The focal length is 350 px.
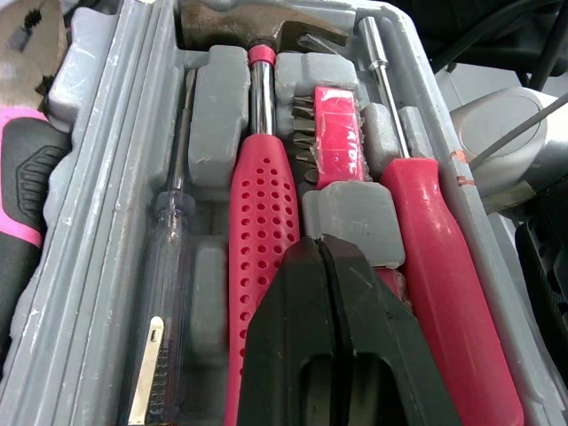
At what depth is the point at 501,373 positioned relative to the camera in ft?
0.302

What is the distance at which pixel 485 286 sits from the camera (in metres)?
0.108

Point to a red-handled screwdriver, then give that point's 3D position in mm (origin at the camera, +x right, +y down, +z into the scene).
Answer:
(436, 267), at (46, 16, 107)

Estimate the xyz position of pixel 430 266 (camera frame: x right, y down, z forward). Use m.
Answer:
(0.045, 0.016, 0.107)

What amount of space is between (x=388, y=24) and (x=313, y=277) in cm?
14.9

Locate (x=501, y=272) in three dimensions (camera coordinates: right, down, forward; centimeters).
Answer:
(6.8, 1.8, 10.9)

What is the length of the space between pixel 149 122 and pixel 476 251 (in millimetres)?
115

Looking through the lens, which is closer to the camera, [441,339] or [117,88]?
[441,339]

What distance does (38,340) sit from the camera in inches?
3.06

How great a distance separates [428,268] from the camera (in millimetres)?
107

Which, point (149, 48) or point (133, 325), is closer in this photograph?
point (133, 325)

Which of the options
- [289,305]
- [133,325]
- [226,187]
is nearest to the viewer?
[289,305]

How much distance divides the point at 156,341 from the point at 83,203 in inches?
1.67

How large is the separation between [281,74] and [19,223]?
0.102 meters

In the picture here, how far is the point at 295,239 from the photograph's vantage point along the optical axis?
10.5 centimetres

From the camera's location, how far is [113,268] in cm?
9.1

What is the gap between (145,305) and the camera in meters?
0.091

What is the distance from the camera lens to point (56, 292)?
8.3cm

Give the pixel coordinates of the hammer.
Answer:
(261,205)
